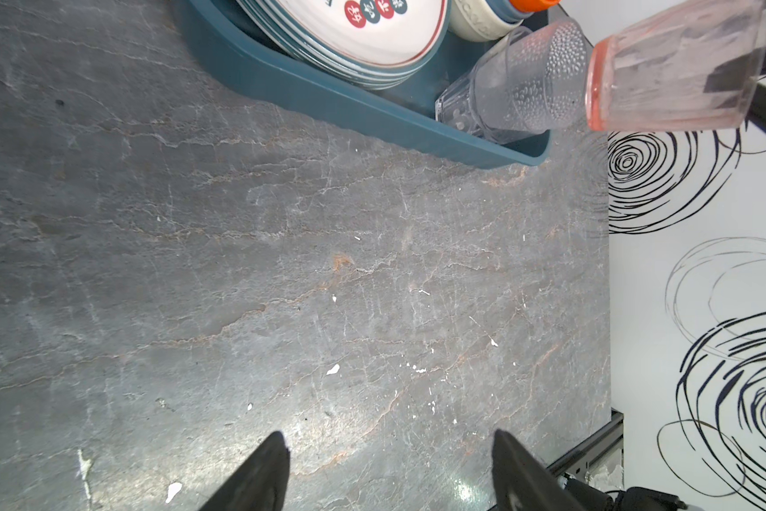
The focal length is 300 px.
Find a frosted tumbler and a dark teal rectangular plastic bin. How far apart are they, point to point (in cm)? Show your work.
Frosted tumbler: at (518, 97), depth ≈ 24.6 cm
Dark teal rectangular plastic bin: at (392, 114), depth ≈ 19.5 cm
Difference across the image ≈ 11.0 cm
Depth difference = 24.6 - 19.5 = 5.1 cm
Straight-line distance = sqrt(difference across the image^2 + depth difference^2) = sqrt(11.0^2 + 5.1^2) = 12.1 cm
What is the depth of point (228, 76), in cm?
17.6
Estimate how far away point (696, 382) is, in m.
0.564
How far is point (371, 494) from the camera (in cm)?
26.4
